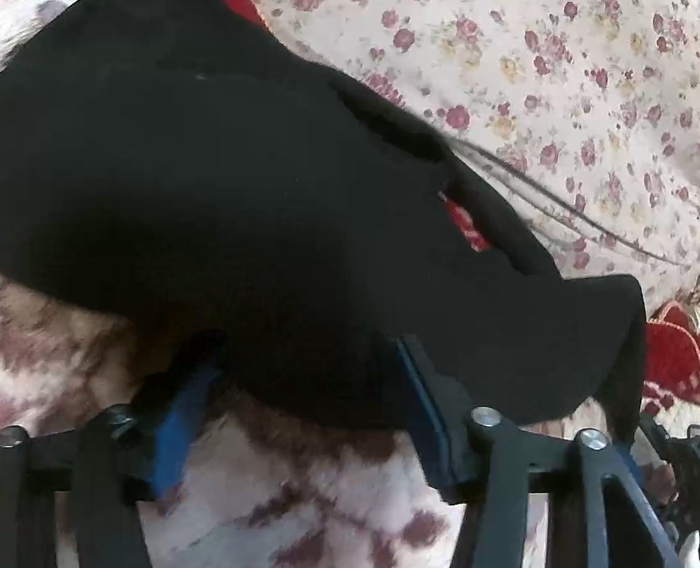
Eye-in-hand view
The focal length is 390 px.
larger camera distance the surface at (382, 546) or the surface at (588, 208): surface at (588, 208)
flowered quilt pixel: (526, 27)
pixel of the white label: Not in view
